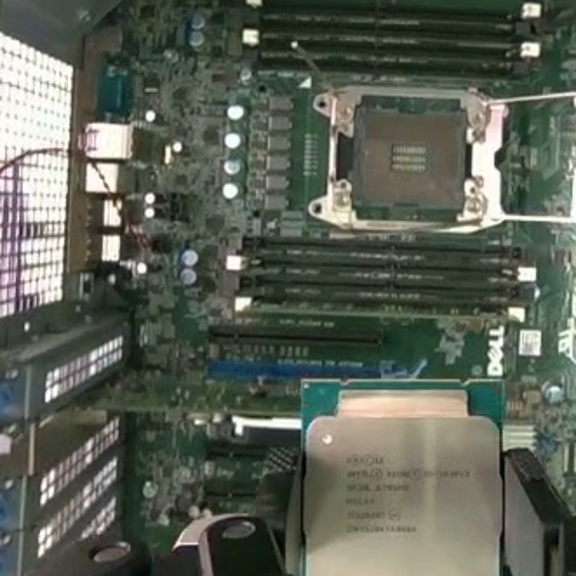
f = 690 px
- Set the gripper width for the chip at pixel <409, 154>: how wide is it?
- approximately 5.9 centimeters
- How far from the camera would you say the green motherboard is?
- approximately 36.4 centimeters
